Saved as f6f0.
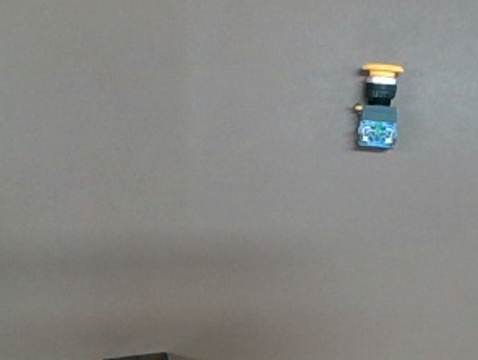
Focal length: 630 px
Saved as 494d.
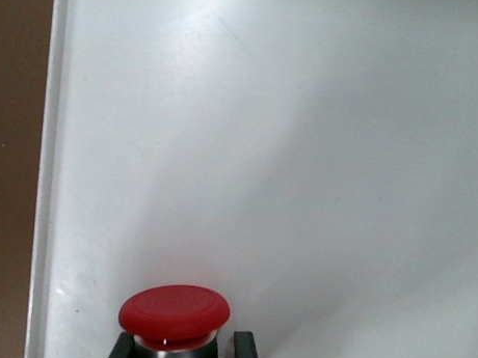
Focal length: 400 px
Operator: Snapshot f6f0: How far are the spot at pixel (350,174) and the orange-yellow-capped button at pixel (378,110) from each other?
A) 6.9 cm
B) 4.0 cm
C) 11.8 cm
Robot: A
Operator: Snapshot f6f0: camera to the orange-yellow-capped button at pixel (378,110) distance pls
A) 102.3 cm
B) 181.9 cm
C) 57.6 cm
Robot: C
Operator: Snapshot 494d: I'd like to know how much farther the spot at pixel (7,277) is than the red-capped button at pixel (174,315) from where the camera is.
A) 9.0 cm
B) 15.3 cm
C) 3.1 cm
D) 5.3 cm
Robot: B
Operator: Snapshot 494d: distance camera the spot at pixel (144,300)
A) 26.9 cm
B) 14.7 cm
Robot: B
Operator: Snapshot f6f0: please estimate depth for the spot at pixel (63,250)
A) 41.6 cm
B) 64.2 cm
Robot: B
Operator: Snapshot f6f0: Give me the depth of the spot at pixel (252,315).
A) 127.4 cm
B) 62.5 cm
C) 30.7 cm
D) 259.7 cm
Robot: B
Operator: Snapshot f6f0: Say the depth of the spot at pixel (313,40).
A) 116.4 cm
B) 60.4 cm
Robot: B
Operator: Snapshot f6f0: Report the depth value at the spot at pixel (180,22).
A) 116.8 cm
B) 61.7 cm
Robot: B
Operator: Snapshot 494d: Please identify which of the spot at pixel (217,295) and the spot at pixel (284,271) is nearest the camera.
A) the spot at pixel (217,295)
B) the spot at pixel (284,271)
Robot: A
